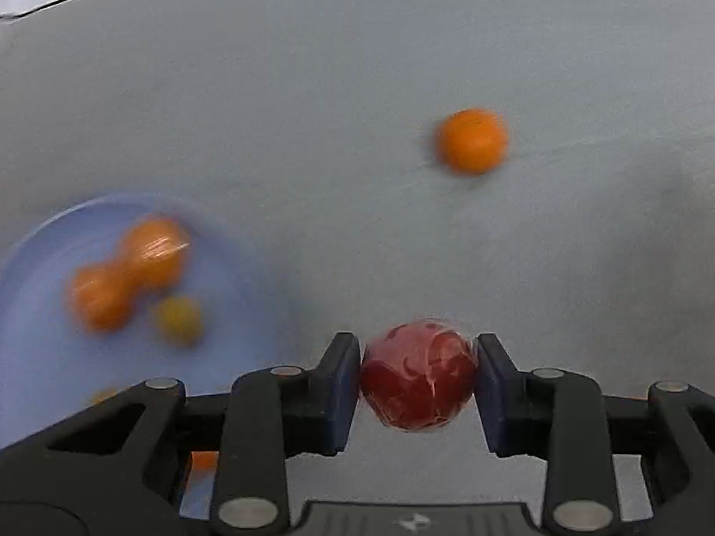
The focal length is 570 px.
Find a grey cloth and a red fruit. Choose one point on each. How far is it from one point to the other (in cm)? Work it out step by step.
Grey cloth: pixel (360, 44), depth: about 37.0 cm
Red fruit: pixel (419, 377), depth: about 12.9 cm
Difference in the image plane: about 15.5 cm
Depth difference = 37.0 - 12.9 = 24.1 cm
Total distance = sqrt(difference in the image plane^2 + depth difference^2) = sqrt(15.5^2 + 24.1^2) = 28.7 cm
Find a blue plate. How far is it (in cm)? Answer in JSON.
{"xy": [53, 250], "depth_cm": 28.4}
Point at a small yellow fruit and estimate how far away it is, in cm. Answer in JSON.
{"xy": [177, 319], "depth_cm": 27.0}
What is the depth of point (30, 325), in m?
0.271
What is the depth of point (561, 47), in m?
0.373
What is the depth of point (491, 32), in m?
0.376
